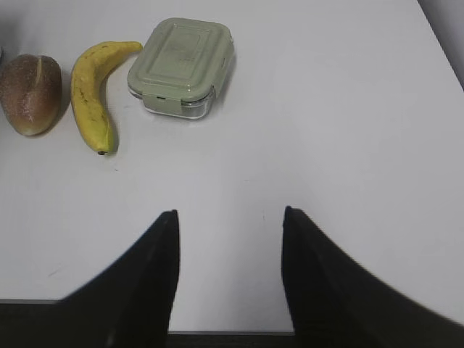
end effector tip to the bread distance:
0.382 meters
